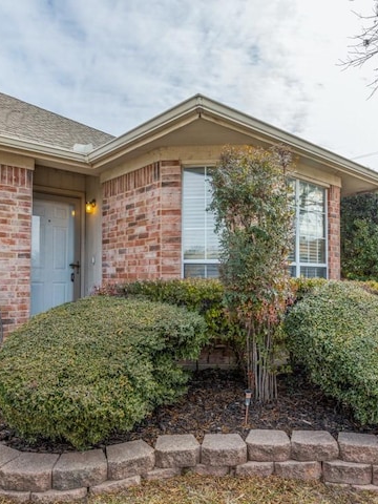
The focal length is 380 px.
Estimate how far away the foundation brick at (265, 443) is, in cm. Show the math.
Edge pixels: (246, 445), (290, 445)
Real span ≈ 27.6 cm
Apparent span = 290 - 246 = 44 px
Distance from the camera = focal length × real span / apparent span = 380 × 27.6 / 44 = 238.4 cm
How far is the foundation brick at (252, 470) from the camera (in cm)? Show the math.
Edge pixels: (235, 468), (273, 469)
Real span ≈ 23.9 cm
Apparent span = √((273 - 235)² + (469 - 468)²) = 38 px
Distance from the camera = focal length × real span / apparent span = 380 × 23.9 / 38 = 239.0 cm
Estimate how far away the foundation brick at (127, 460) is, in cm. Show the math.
Edge pixels: (106, 459), (155, 459)
Real span ≈ 28.8 cm
Apparent span = 155 - 106 = 49 px
Distance from the camera = focal length × real span / apparent span = 380 × 28.8 / 49 = 223.3 cm
